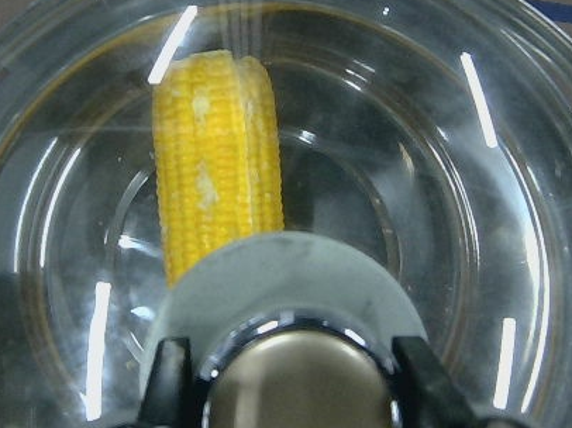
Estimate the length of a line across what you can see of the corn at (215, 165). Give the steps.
Actual size ≈ 4.8 cm
Opposite edges: (157, 170), (278, 161)
Size in the image = √((278 - 157)² + (170 - 161)²) = 121 px
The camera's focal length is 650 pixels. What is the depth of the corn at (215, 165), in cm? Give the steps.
Distance = focal length · actual size / size in the image = 650 · 4.8 / 121 = 25.8 cm
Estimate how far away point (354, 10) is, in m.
0.225
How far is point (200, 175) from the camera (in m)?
0.246
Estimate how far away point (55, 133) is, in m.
0.240
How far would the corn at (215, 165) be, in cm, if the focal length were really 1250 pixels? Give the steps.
Distance = focal length · actual size / size in the image = 1250 · 4.8 / 121 = 49.6 cm
